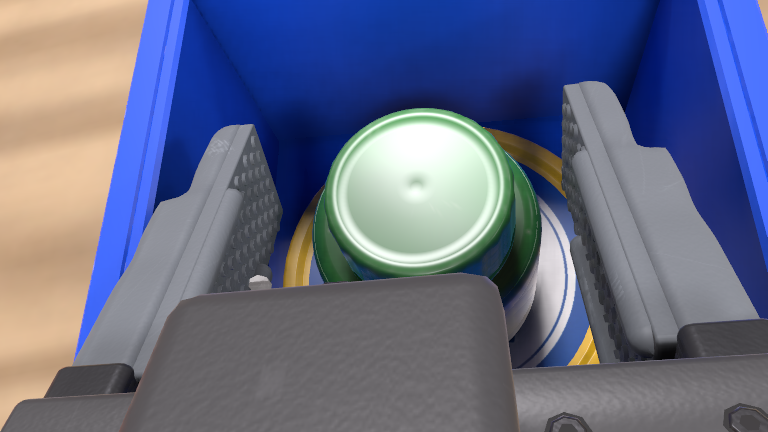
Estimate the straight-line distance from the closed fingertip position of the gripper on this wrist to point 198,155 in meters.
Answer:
0.065

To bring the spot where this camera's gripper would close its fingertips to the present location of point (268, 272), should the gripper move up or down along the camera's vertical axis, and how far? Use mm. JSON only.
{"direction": "down", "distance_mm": 29}

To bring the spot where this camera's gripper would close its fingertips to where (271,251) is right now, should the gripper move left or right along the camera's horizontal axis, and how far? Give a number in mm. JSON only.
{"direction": "left", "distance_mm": 34}

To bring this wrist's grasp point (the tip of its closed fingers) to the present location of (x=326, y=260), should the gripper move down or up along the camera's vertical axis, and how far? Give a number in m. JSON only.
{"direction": "down", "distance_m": 0.028}

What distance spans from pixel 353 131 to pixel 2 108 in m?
0.177

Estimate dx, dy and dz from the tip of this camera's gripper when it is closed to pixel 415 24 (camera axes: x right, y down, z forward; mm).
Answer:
(3, -43, 37)

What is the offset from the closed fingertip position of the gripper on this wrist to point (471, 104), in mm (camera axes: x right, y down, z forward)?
(26, -25, 75)

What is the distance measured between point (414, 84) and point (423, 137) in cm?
7.0

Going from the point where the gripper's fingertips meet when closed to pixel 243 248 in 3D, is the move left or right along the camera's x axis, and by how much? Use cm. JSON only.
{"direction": "left", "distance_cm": 3.8}

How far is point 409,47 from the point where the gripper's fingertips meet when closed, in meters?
0.060

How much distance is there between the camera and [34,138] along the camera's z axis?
288 millimetres

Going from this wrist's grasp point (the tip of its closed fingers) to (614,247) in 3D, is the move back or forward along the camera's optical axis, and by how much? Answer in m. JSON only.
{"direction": "back", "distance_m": 0.056}

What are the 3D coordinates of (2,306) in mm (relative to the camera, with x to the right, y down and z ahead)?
(-154, 36, 254)

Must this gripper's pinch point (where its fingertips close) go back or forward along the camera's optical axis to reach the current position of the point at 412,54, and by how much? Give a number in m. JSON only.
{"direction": "forward", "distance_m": 0.050}

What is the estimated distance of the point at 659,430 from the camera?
6.5 centimetres

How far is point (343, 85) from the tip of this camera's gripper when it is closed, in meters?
0.075

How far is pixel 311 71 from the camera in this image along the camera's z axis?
0.215 m

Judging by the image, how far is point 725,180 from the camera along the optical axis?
0.142 m

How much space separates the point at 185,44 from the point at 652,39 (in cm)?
13.9

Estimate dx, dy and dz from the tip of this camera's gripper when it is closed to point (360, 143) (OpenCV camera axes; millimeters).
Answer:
(-13, -3, 2)
